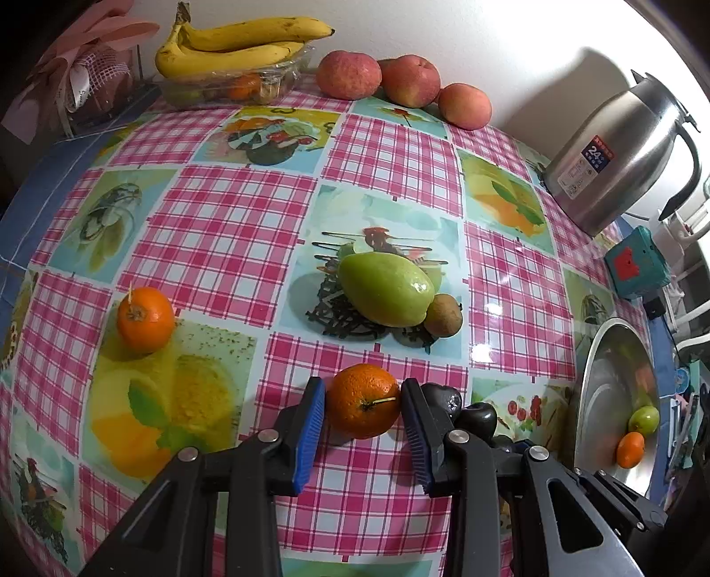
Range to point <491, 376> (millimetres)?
165 millimetres
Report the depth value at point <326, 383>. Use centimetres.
14.4 centimetres
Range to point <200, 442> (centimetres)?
11.7 centimetres
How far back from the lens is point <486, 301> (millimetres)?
185 millimetres
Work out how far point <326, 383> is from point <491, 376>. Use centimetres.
10.9 centimetres
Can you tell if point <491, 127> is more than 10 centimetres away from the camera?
yep
